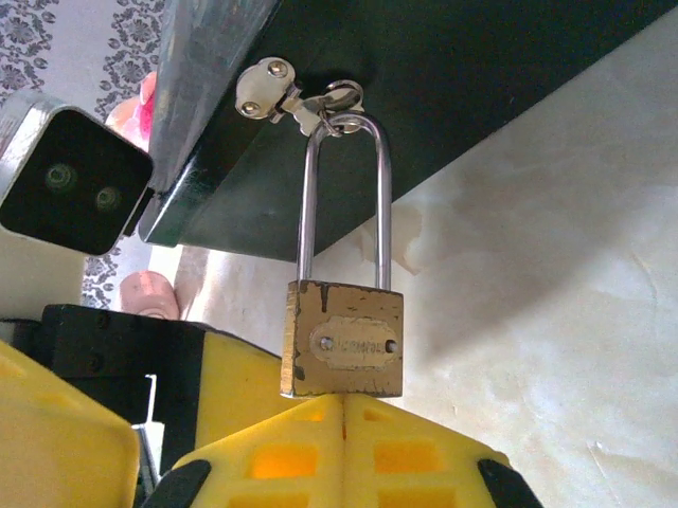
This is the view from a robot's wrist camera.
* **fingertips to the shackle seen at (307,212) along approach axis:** 3 cm
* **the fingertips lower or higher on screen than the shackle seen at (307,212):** Lower
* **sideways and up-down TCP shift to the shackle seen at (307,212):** Left by 1 cm, then up by 4 cm
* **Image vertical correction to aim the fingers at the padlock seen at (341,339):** Up
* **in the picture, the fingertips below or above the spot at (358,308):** Below
